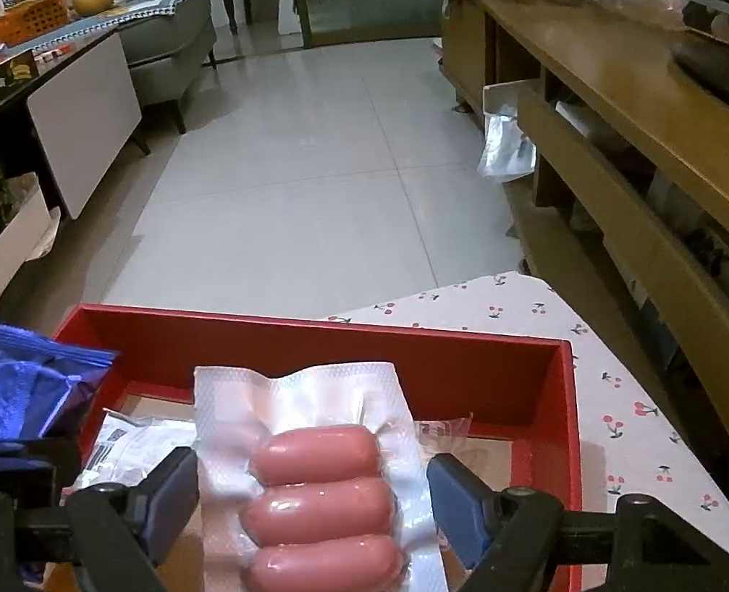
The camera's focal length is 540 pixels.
Distance of pixel (x=491, y=166) from the lens (mm)? Tell me briefly.
It's 863 millimetres away.
Which is closer to where the photo was taken from, pixel (x=317, y=354) or pixel (x=583, y=358)? Tell me briefly.
pixel (x=317, y=354)
What's the depth of the wooden cabinet seen at (x=704, y=160) in this frame (mm)? Tell me briefly.
That's 309 millimetres.
Give the pixel coordinates of the cherry-print cloth.
(x=632, y=413)
Does this frame include the tray? Answer yes or no.
yes
